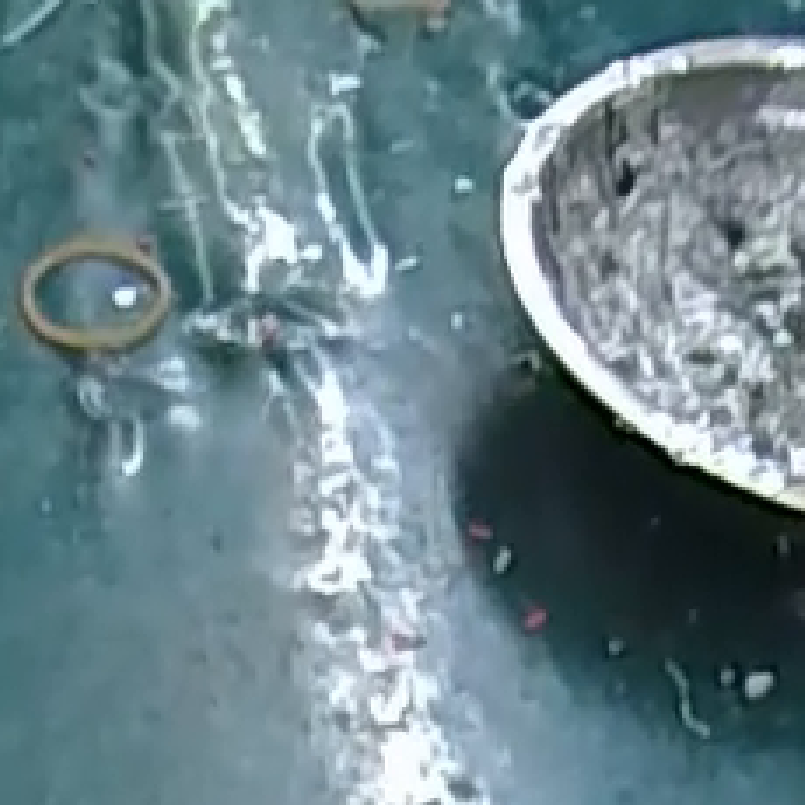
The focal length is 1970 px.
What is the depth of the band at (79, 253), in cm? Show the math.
Opposite edges: (17, 298), (174, 298)
Actual span ≈ 3.1 cm
Span in the image = 174 - 17 = 157 px
Distance = focal length · actual span / span in the image = 1970 · 3.1 / 157 = 38.9 cm
